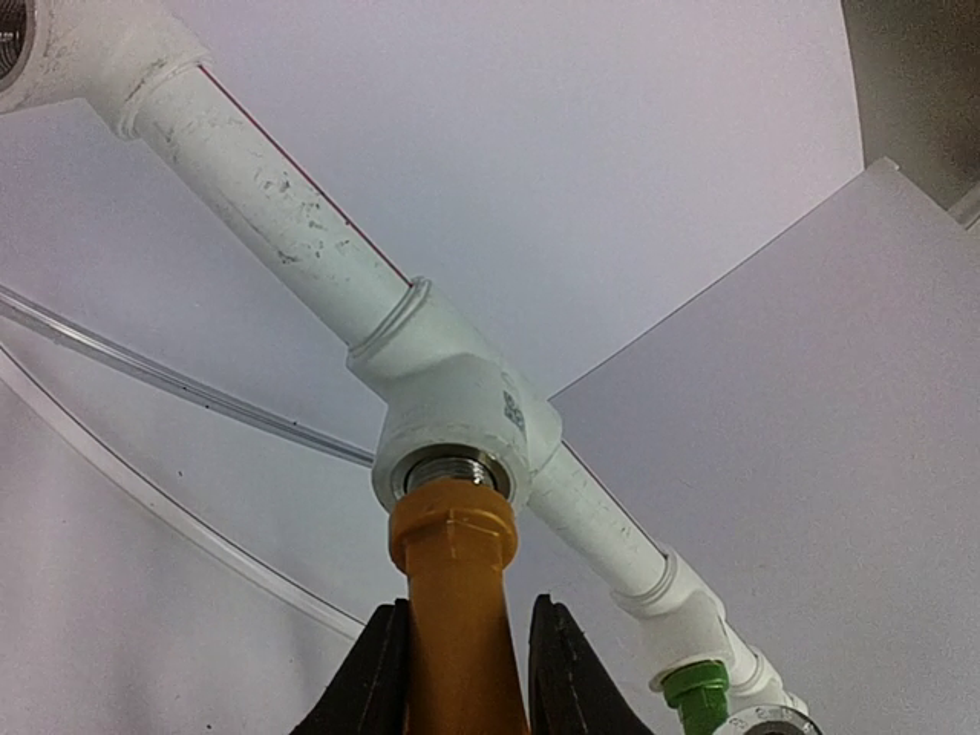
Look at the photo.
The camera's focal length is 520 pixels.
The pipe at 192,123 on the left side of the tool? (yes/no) Yes.
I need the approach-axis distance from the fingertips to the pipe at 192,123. 57 mm.
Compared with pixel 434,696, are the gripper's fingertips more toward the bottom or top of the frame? Top.
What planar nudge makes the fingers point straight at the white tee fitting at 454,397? 6 mm to the left, then 26 mm up.
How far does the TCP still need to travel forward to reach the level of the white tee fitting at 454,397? 44 mm.
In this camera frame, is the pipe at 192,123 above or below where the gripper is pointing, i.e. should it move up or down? Up.
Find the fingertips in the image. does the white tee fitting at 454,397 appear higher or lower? Higher.
